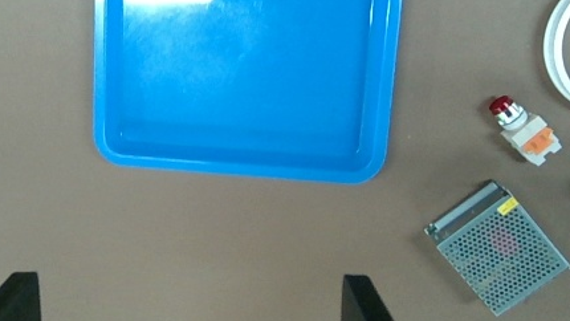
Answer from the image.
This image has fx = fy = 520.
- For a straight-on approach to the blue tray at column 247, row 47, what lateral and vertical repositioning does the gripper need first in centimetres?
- 3.7 cm right / 9.6 cm up
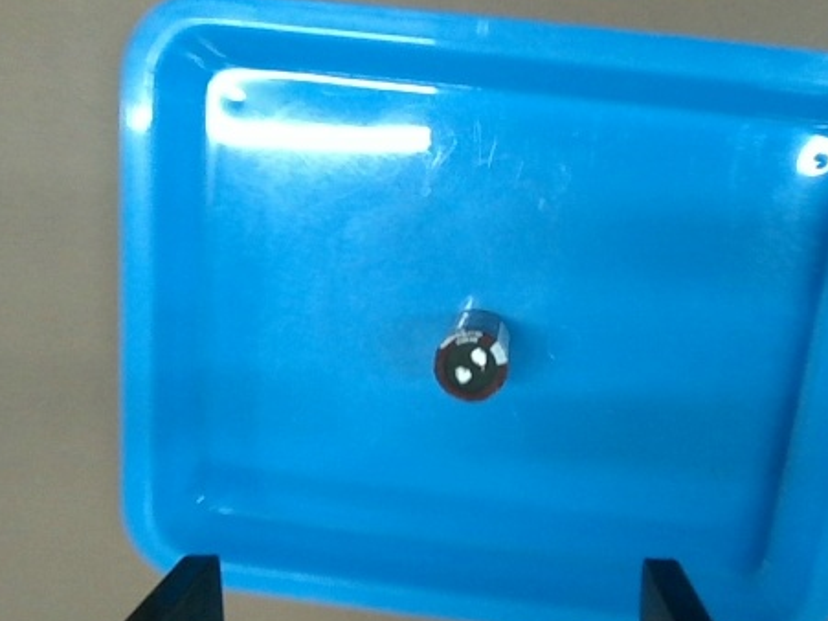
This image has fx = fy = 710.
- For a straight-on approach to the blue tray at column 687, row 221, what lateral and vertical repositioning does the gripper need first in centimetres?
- 10.5 cm right / 9.7 cm up
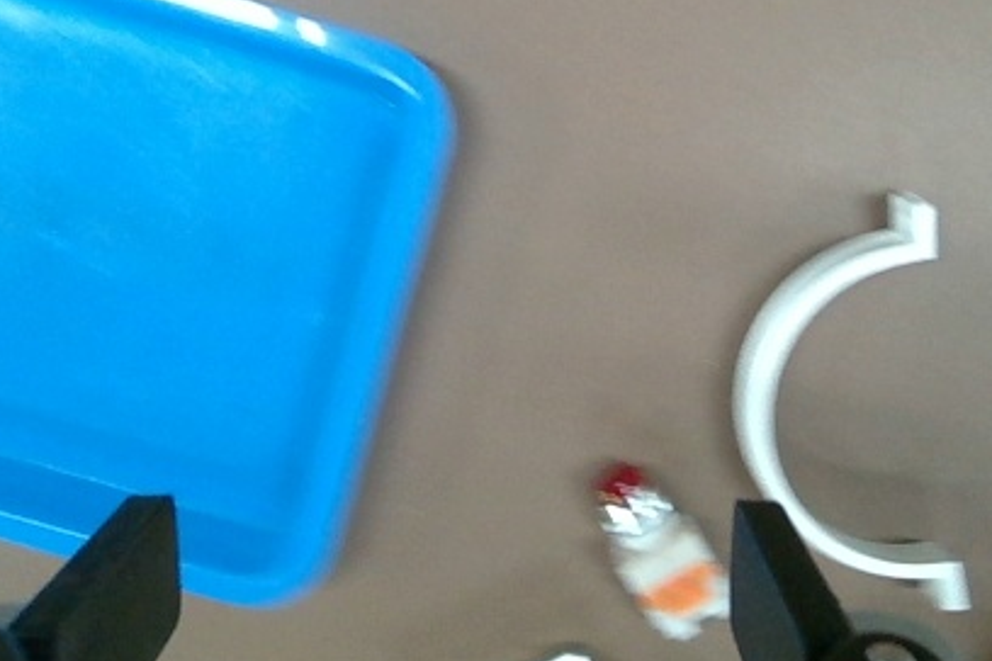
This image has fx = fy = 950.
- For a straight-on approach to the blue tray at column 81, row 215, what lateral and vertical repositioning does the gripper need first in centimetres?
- 19.0 cm left / 2.9 cm up
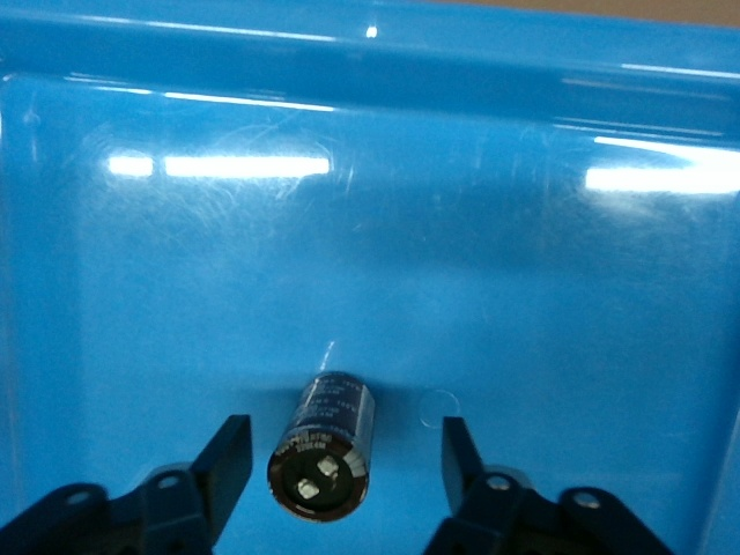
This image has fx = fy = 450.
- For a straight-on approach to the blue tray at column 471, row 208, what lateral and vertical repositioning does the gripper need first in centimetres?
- 4.5 cm right / 8.8 cm up
